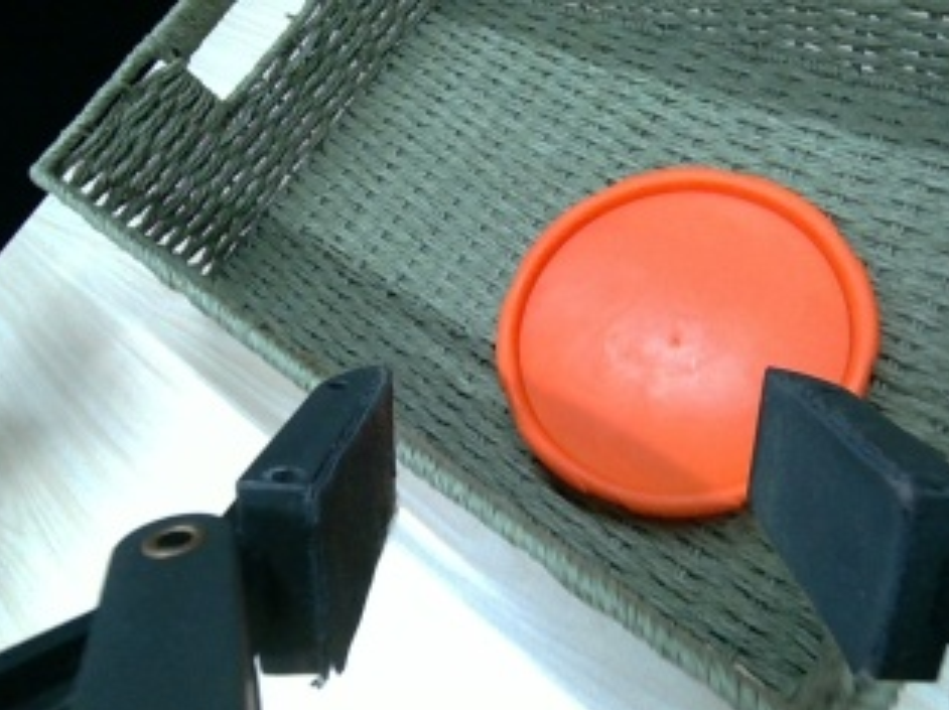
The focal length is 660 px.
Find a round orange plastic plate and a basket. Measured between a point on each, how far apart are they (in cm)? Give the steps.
Round orange plastic plate: pixel (690, 282), depth: about 27.7 cm
Basket: pixel (333, 200), depth: about 39.3 cm
Difference in the image plane: about 19.2 cm
Depth difference = 39.3 - 27.7 = 11.6 cm
Straight-line distance = sqrt(difference in the image plane^2 + depth difference^2) = sqrt(19.2^2 + 11.6^2) = 22.4 cm
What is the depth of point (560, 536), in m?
0.275
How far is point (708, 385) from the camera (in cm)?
26.0
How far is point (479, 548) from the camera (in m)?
0.288
